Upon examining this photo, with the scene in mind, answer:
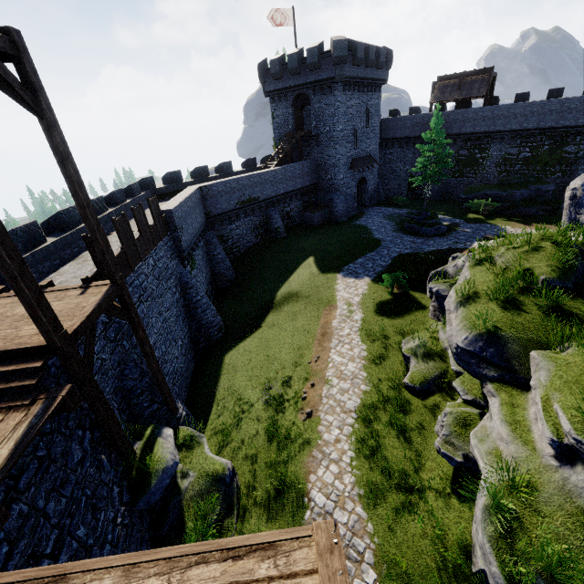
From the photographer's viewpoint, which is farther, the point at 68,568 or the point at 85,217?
the point at 85,217

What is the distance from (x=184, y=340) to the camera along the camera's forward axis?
1742 cm

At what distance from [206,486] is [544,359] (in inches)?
407

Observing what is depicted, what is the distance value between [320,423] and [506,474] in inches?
245

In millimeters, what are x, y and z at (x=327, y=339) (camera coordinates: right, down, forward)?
(1911, 2606, 15883)

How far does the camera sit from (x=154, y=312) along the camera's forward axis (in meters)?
13.9

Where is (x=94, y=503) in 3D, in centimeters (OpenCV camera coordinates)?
(-449, 480, 664)

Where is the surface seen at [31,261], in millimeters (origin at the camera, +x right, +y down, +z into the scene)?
(-10253, -1203, 11492)

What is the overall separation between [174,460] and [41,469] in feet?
12.5

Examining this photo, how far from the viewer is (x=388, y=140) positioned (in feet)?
136

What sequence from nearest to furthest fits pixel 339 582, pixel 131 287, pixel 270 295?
pixel 339 582
pixel 131 287
pixel 270 295

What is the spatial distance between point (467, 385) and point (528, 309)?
3.16 m

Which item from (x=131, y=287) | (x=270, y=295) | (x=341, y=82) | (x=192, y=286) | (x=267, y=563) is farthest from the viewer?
(x=341, y=82)

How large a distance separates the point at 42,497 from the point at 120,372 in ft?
17.5

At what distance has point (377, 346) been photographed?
14.6 metres

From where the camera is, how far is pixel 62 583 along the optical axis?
10.8 ft

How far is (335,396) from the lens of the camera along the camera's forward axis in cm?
1218

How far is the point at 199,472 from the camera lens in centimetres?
976

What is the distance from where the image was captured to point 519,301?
898 cm

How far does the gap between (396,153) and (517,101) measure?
14056 mm

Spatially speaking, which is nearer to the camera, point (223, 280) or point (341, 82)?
point (223, 280)

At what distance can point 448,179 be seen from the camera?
3906 cm

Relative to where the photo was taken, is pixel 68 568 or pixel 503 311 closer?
pixel 68 568
